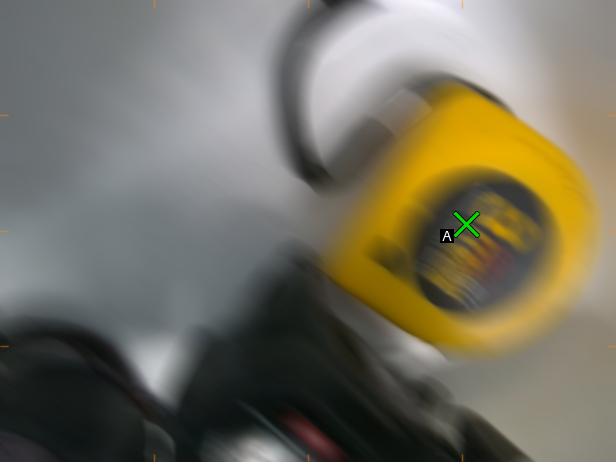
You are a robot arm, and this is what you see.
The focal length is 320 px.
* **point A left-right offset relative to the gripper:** 39 mm to the right
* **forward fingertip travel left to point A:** 8 mm
